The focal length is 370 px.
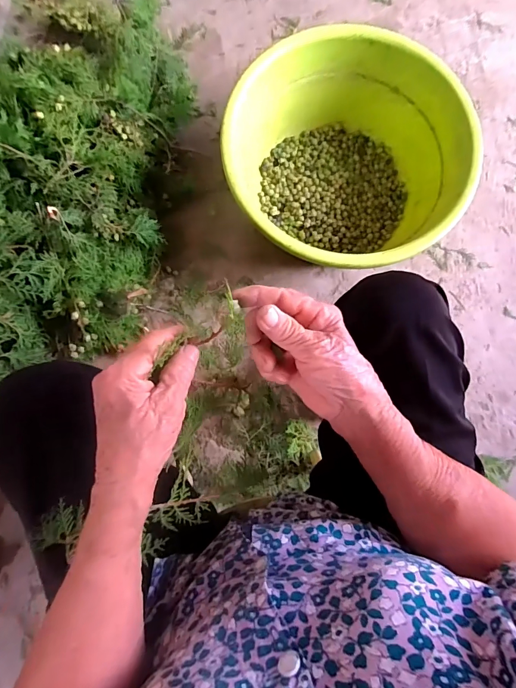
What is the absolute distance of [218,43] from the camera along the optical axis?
890mm

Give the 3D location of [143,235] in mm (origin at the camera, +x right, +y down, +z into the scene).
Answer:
(-219, -208, 700)

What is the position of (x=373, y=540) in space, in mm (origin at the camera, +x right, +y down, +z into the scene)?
(95, 161, 299)

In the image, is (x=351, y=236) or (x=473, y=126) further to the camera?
(x=351, y=236)

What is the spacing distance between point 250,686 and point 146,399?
6.95 inches

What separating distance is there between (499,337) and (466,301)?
0.100 m

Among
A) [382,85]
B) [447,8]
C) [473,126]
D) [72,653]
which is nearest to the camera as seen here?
[72,653]

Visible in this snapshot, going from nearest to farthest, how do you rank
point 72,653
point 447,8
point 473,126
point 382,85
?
point 72,653
point 473,126
point 382,85
point 447,8

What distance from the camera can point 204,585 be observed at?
30.1 cm

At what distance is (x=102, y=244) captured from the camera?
28.02 inches

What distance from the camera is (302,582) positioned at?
0.259 metres

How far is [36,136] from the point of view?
718 mm

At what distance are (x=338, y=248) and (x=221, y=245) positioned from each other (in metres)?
0.263

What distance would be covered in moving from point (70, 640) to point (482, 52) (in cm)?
127.5

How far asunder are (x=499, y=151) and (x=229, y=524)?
978 mm

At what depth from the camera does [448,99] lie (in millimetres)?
667

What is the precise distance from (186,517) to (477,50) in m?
1.171

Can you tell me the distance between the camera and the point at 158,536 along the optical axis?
1.136 ft

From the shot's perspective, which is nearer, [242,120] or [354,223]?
[242,120]

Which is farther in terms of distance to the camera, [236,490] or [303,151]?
[303,151]

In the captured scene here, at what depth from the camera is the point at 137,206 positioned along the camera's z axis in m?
0.773

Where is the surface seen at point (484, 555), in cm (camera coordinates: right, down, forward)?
(16.7, 15.6, 26.9)

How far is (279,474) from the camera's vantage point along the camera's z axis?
734 millimetres
